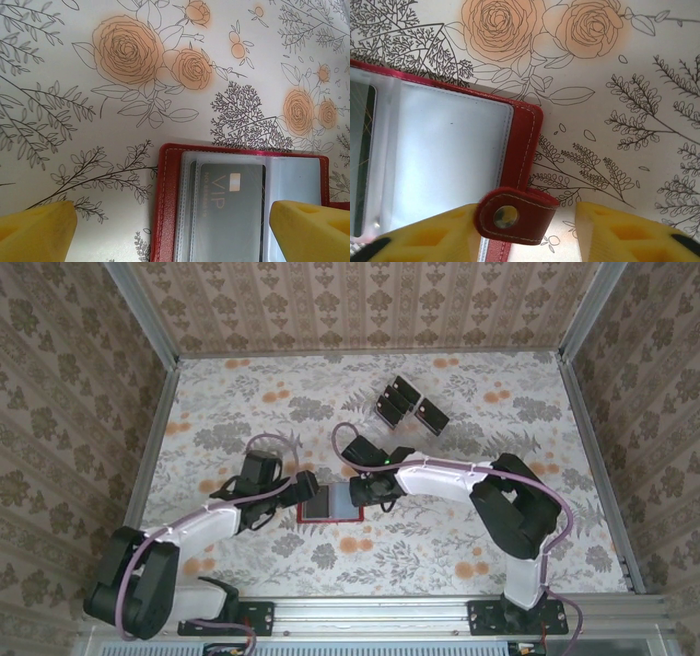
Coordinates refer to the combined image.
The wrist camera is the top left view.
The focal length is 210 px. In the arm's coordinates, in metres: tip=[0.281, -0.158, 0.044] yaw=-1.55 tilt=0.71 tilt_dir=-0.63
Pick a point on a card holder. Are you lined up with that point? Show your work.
Card holder: pixel (165, 219)
Going straight down, the gripper lands at: (158, 197)
Offset right in the image ≈ 0.004 m
Offset up in the image ≈ -0.012 m
Image right, in the arm's axes = (cos(yaw), sin(yaw)) = (cos(-1.55), sin(-1.55)) = (0.021, -1.000)
Image up, in the arm's axes = (-sin(yaw), cos(yaw)) = (1.000, 0.021)
Move = offset right × image right + offset up × image up = 0.004 × (0.021, -1.000) + (-0.012) × (1.000, 0.021) = (-0.012, -0.004) m
Target = tip + move = (0.281, -0.158) + (-0.012, -0.004) = (0.269, -0.162) m
Distance to move = √((-0.012)² + (-0.004)²) = 0.013 m
Lined up (within 0.02 m)? 0.013 < 0.02, so yes
